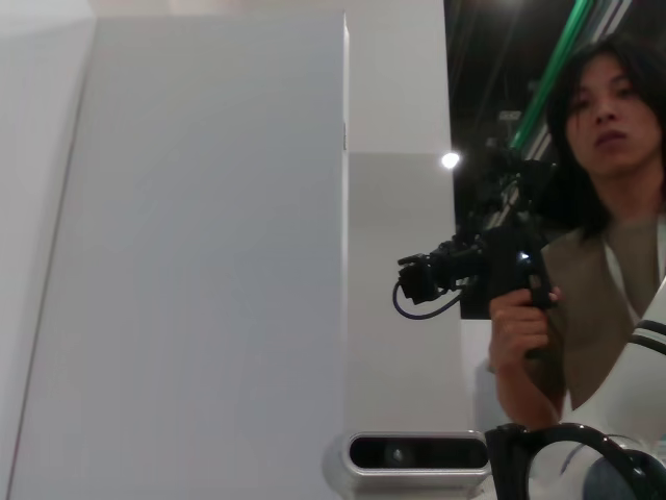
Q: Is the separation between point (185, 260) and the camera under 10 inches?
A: no
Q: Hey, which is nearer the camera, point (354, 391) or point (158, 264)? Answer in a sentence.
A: Point (158, 264) is closer to the camera.
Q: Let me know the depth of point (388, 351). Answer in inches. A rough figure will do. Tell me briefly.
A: Estimated at 76 inches.
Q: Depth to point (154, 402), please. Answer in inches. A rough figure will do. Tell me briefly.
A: 30 inches, roughly.
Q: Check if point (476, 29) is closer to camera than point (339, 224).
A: no
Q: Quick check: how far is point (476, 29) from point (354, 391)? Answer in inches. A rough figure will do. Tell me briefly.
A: Approximately 154 inches.
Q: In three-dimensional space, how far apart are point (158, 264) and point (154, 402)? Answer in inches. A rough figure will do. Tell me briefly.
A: Close to 7 inches.
